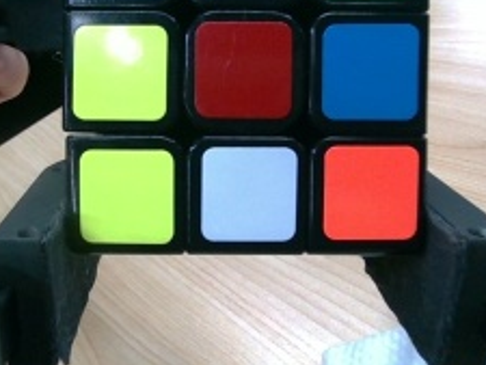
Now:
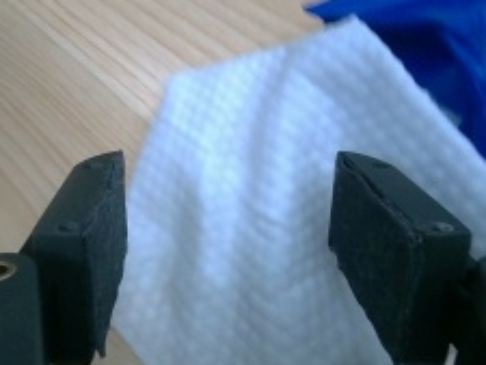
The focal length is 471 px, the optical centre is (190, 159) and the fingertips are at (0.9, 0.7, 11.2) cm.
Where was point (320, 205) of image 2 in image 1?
out of view
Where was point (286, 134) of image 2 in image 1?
out of view
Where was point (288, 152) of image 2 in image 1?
out of view
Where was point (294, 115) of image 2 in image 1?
out of view
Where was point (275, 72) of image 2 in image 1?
[403, 347]
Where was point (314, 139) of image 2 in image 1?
out of view
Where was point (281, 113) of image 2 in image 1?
out of view
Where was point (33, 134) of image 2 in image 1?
out of view
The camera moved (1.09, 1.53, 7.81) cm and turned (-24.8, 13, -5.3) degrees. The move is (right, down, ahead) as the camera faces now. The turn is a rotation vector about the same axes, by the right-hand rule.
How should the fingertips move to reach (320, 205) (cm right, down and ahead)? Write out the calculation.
Match in image 1: out of view, so can't triangulate
Depth by eye: about 10.2 cm
Right of the camera = (x - centre x) * depth / focal length = (320 - 190) * 10.2 / 471 = 2.8 cm
Down from the camera = (y - centre y) * depth / focal length = (205 - 159) * 10.2 / 471 = 1.0 cm
From the fingertips = (right, down, depth) - fingertips = (2.8, 1.0, 10.2) - (0.9, 0.7, 11.2) = (1.9, 0.3, -1.0) cm
Is that point where the fingertips would close? yes
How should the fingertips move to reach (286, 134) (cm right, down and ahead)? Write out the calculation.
Match in image 1: out of view, so can't triangulate
Depth by eye: about 12.0 cm
Right of the camera = (x - centre x) * depth / focal length = (286 - 190) * 12.0 / 471 = 2.4 cm
Down from the camera = (y - centre y) * depth / focal length = (134 - 159) * 12.0 / 471 = -0.6 cm
From the fingertips = (right, down, depth) - fingertips = (2.4, -0.6, 12.0) - (0.9, 0.7, 11.2) = (1.5, -1.3, 0.8) cm
Is that point where the fingertips would close? maybe
